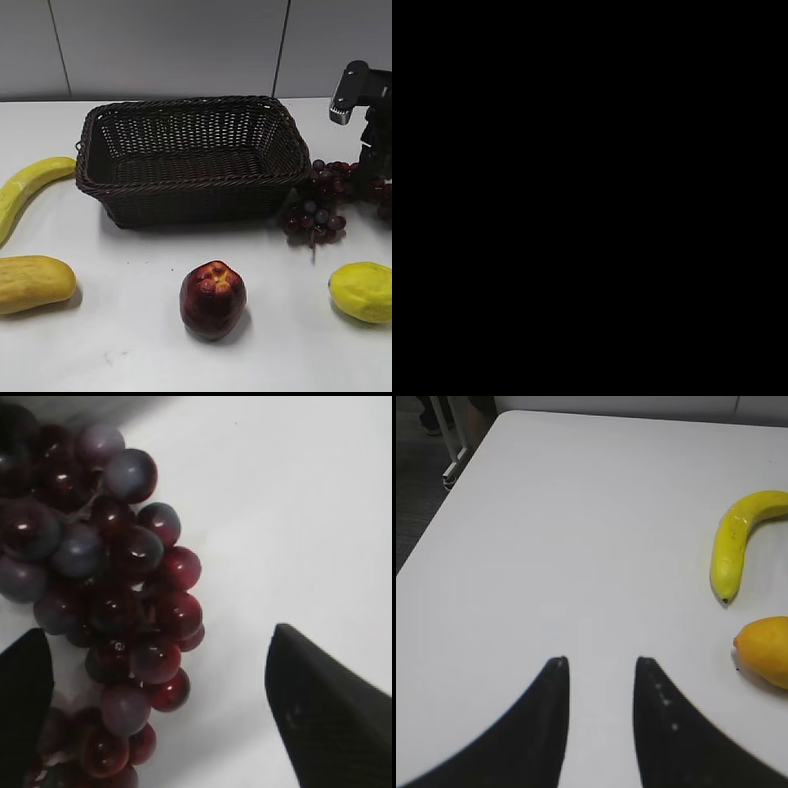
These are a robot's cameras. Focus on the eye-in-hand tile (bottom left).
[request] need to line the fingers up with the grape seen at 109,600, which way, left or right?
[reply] Left.
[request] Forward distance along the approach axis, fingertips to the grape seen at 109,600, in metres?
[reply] ~0.008 m.
